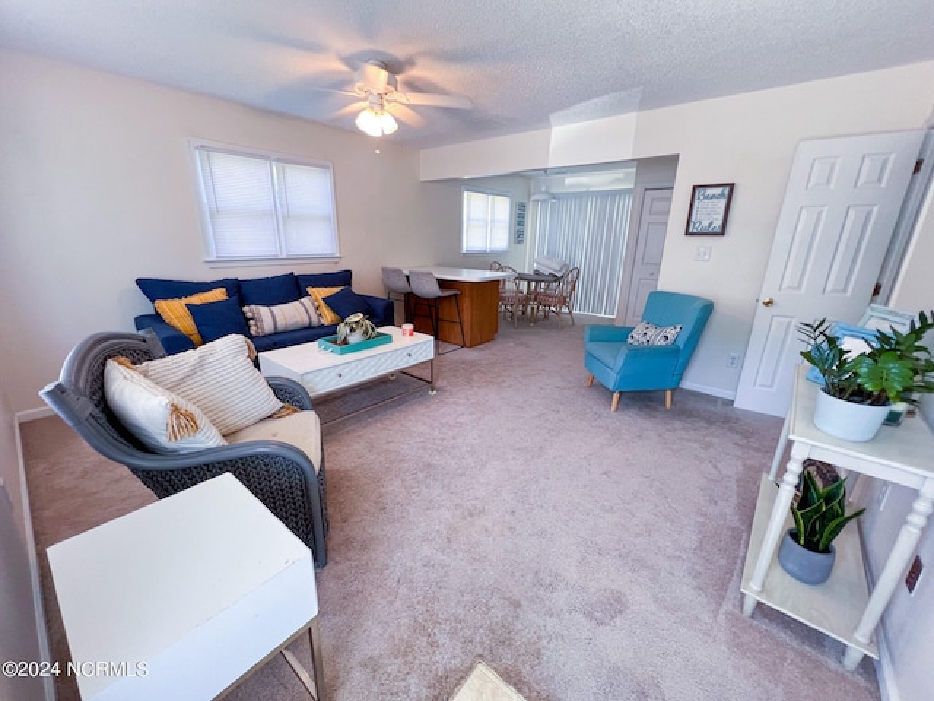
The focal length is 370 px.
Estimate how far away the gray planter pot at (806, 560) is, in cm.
130.3
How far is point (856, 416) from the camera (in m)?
1.066
